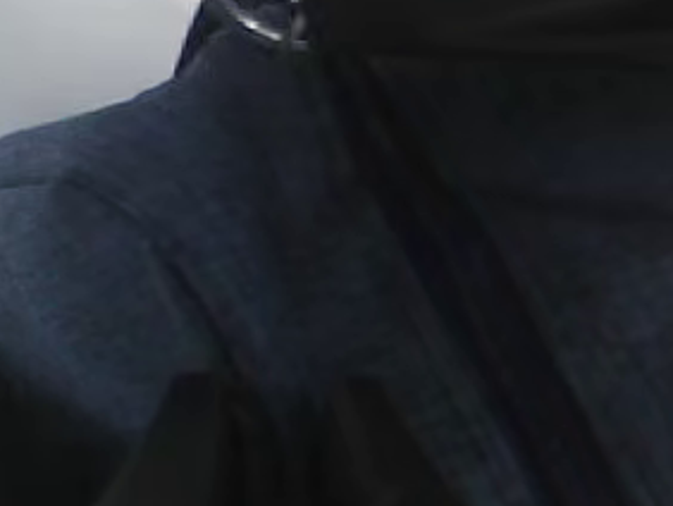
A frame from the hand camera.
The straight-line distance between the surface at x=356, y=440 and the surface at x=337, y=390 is 12 mm.
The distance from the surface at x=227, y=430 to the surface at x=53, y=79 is 233 mm.
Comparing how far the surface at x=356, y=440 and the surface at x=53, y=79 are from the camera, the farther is the surface at x=53, y=79.
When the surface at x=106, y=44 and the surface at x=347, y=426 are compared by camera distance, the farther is the surface at x=106, y=44.
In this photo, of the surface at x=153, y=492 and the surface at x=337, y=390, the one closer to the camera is the surface at x=153, y=492.
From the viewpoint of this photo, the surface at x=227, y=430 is 108 mm away.
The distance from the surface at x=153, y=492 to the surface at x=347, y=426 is 21 mm.
